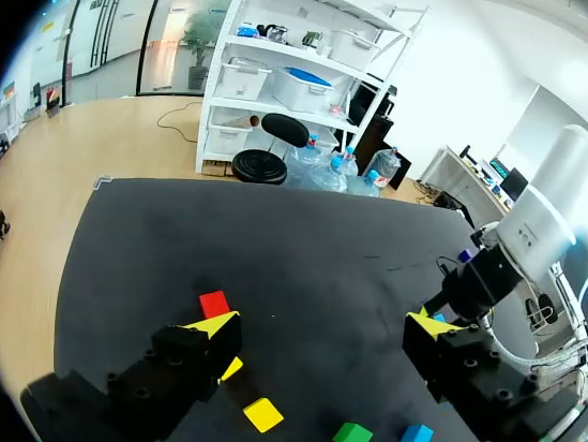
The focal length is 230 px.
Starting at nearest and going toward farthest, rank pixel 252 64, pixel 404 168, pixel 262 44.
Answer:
pixel 262 44 < pixel 252 64 < pixel 404 168

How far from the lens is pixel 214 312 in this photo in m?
0.23

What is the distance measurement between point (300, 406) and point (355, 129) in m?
1.67

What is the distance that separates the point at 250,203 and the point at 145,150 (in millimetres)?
1693

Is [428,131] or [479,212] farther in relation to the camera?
[479,212]

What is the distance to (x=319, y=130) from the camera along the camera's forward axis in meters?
1.72

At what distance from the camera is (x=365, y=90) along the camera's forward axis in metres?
1.66

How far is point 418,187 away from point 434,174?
0.34 m

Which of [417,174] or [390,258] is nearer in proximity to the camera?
[390,258]

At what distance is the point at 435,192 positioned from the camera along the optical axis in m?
2.70

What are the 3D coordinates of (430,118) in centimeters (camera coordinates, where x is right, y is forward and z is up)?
(149.5, 203.1, 120.1)

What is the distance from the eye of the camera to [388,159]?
1873 mm

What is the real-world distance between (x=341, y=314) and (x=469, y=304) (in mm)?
181

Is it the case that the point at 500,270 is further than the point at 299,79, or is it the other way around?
the point at 299,79

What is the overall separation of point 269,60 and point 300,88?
0.47 m

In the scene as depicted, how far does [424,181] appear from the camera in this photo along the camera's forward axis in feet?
8.62

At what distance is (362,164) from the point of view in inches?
76.81

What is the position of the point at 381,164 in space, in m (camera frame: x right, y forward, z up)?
(0.798, 1.929, 0.531)

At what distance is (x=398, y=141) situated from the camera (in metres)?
2.24

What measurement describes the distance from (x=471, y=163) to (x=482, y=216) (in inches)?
32.95

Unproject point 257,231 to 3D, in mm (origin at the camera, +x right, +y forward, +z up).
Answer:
(-59, 363, -16)

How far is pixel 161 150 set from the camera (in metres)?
1.56

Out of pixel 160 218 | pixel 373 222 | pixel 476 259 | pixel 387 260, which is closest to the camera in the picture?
pixel 476 259
